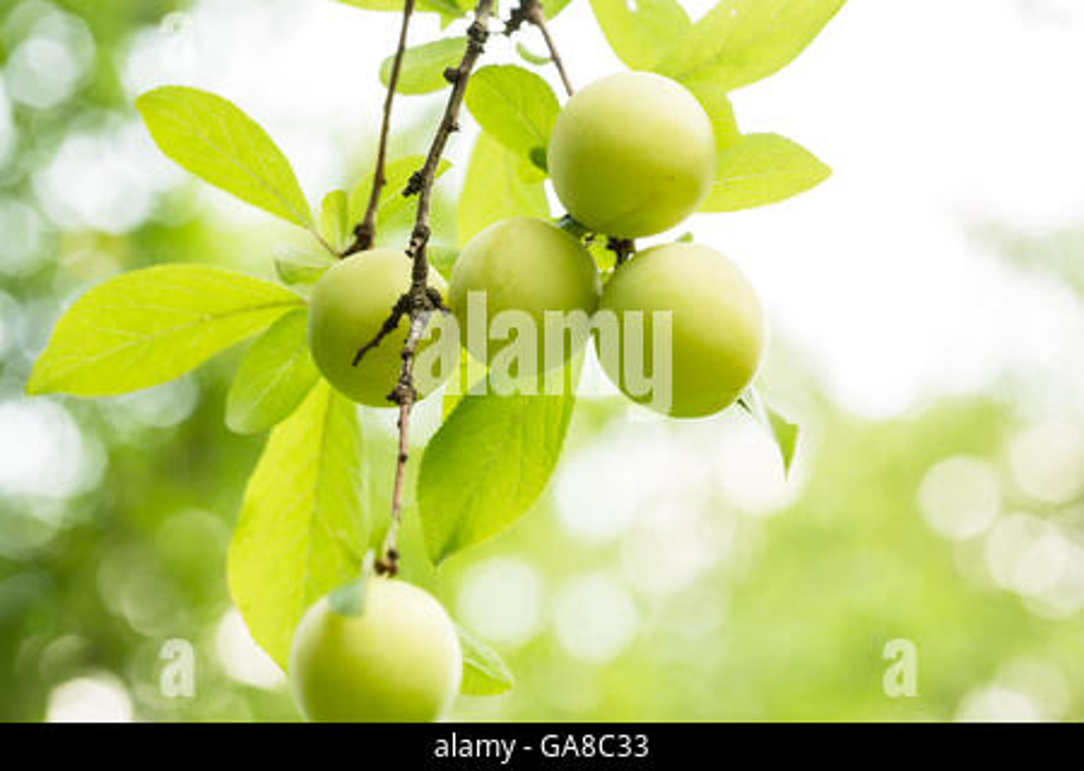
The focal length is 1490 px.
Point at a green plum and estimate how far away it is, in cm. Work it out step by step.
Position in the image: (692, 331)
Edge pixels: (644, 251), (719, 410)
Size in pixels = √((719 - 644)² + (410 - 251)²) = 176 px
Actual size ≈ 3.3 cm
Distance from the camera = focal length × actual size / size in pixels = 1490 × 3.3 / 176 = 27.9 cm
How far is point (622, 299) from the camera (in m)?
0.279
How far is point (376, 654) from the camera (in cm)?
23.4
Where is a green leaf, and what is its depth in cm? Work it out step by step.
Position in the image: (299, 519)
Edge pixels: (263, 649), (336, 391)
Size in pixels = √((336 - 263)² + (649 - 391)²) = 268 px
Actual size ≈ 6.2 cm
Distance from the camera = focal length × actual size / size in pixels = 1490 × 6.2 / 268 = 34.5 cm
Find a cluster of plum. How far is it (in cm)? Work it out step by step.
Position in the image: (533, 271)
Edge pixels: (307, 714), (692, 97)
Size in pixels = √((692 - 307)² + (714 - 97)²) = 727 px
Actual size ≈ 13.7 cm
Distance from the camera = focal length × actual size / size in pixels = 1490 × 13.7 / 727 = 28.1 cm
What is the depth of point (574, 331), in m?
0.290
